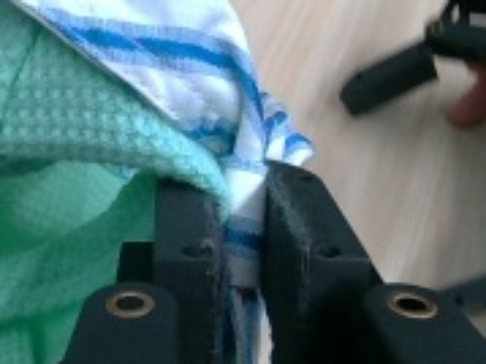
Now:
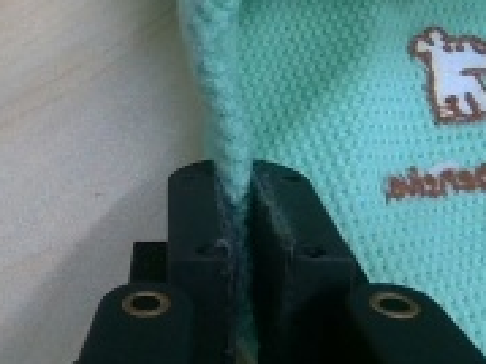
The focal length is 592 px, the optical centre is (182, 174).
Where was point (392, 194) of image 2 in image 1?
out of view
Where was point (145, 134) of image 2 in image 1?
out of view
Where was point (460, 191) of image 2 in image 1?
out of view
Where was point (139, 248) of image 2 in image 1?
on the gripper
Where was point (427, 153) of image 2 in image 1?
out of view
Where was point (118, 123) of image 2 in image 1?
out of view
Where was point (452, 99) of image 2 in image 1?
out of view
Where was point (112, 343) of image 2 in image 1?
on the gripper
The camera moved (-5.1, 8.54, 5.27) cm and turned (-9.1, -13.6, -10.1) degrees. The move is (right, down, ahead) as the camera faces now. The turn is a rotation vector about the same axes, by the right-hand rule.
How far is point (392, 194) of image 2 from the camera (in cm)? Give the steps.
In image 1: out of view, so can't triangulate
Depth by eye ≈ 10.0 cm
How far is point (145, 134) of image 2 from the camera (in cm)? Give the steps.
In image 1: out of view, so can't triangulate
Depth by eye ≈ 12.3 cm
